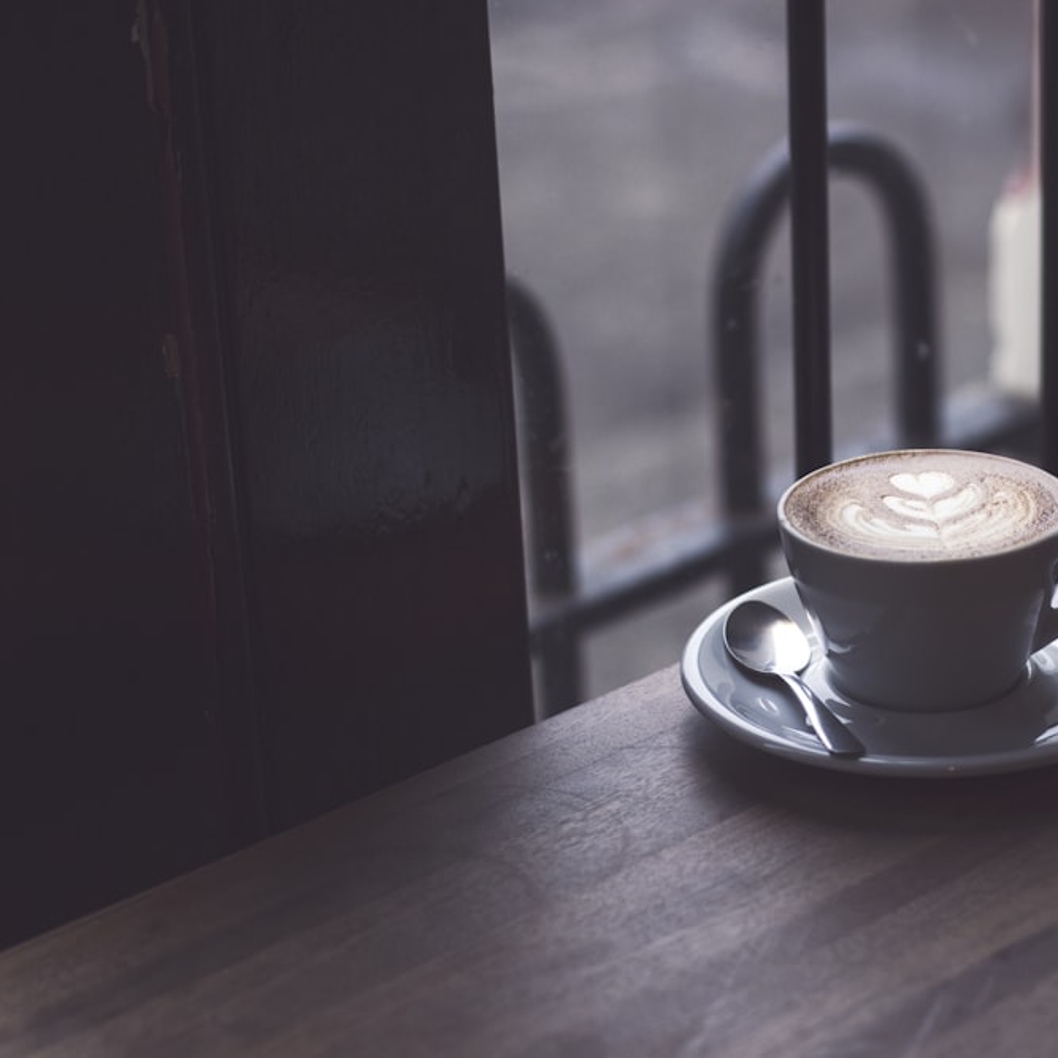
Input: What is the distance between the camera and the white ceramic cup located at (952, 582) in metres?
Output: 0.850 meters
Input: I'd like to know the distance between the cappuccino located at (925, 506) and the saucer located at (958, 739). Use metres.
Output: 0.083 meters
